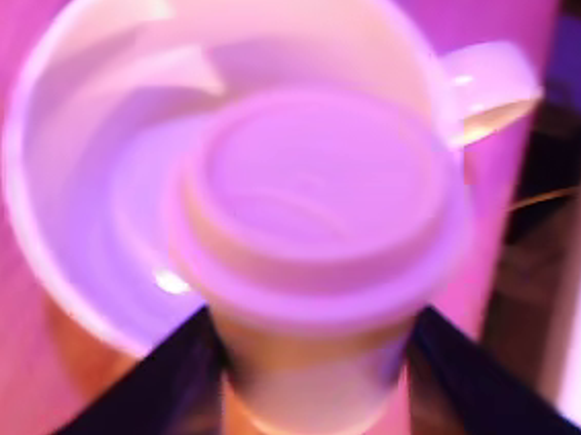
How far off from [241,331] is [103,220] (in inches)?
5.35

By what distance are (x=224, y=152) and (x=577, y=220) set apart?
0.533ft

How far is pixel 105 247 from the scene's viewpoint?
230mm

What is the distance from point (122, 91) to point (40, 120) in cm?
3.8

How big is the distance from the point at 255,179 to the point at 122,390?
0.029 m

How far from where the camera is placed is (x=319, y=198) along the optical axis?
9.6 centimetres

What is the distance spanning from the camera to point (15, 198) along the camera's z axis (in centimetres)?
15.9

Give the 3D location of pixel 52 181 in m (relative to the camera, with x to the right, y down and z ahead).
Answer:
(-0.048, -0.007, 0.186)

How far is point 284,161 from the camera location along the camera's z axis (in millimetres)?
99

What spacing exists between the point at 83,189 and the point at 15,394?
2.13 inches

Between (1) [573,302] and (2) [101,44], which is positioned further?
(1) [573,302]

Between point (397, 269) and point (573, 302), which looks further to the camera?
point (573, 302)

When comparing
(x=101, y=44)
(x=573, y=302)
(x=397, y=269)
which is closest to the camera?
(x=397, y=269)

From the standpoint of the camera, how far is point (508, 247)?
252mm

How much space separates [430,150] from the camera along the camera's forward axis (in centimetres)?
9.9

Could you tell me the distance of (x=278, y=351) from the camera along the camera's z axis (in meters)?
0.103

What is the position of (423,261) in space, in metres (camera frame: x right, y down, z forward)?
(0.014, 0.004, 0.096)

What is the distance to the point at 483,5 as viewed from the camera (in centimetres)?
25.9

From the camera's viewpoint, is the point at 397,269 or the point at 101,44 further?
the point at 101,44

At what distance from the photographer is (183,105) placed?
0.760 feet

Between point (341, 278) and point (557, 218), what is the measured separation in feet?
0.565

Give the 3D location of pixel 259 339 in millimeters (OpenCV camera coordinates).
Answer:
(-3, 13, 102)

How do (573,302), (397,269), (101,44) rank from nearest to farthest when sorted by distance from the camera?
1. (397,269)
2. (101,44)
3. (573,302)
